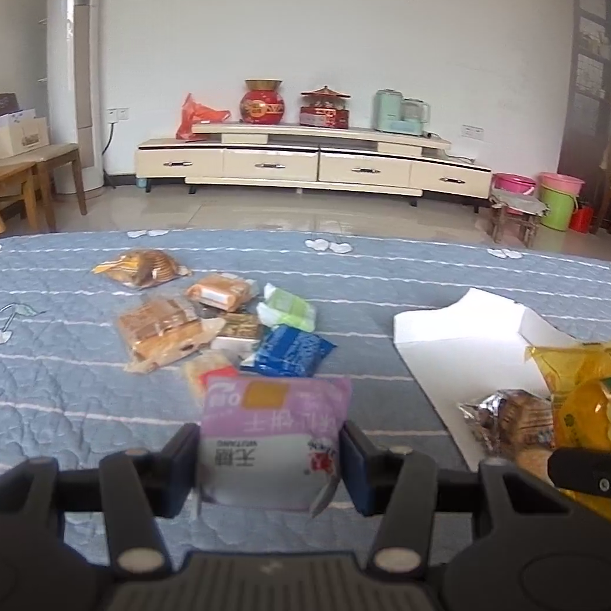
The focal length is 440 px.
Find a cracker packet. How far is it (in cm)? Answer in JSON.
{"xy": [268, 439], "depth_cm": 12.2}
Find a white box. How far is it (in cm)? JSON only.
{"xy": [15, 139], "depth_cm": 169.3}
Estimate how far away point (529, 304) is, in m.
0.457
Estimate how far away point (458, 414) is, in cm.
30.0
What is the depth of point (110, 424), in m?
0.287
